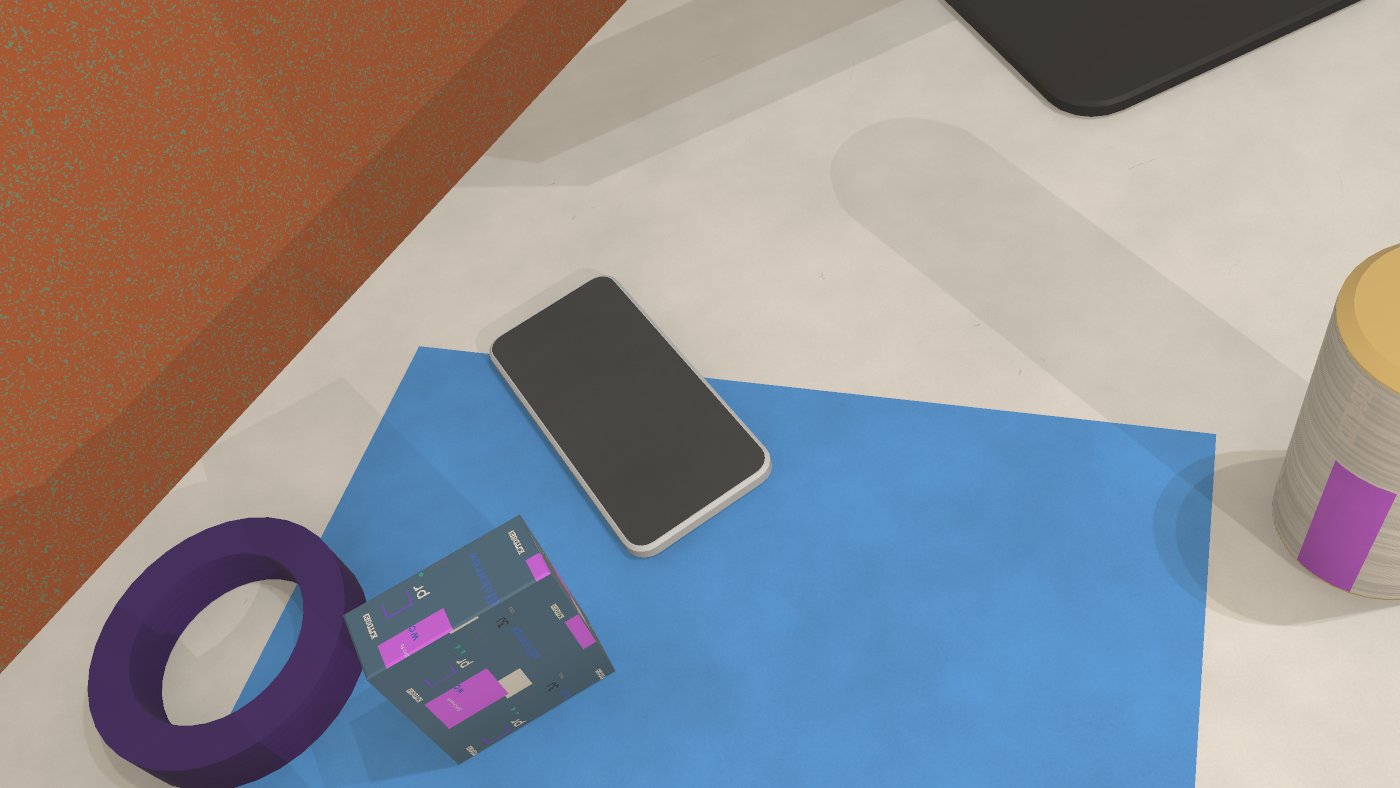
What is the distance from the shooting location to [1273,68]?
58.2 cm

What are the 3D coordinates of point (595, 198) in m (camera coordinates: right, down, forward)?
(-0.056, -0.104, 0.631)

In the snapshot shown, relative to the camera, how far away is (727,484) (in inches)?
19.53

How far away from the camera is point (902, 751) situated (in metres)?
0.42

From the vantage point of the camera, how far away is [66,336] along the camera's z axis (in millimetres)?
653

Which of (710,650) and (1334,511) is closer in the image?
(1334,511)

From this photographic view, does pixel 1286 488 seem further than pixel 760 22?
No

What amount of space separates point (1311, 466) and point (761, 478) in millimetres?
206

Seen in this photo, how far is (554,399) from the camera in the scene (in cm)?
54.3

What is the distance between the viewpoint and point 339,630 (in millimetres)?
475

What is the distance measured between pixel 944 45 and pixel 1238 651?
36.4cm

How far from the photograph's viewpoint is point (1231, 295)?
1.669 ft

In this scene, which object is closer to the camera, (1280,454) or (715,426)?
(1280,454)

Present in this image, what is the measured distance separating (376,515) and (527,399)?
0.09 metres

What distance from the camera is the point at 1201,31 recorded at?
594 mm

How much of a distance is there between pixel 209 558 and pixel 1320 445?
0.43 metres

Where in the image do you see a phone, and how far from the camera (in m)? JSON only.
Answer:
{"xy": [629, 415], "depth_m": 0.528}

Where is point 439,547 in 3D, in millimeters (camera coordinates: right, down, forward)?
(-114, 67, 518)
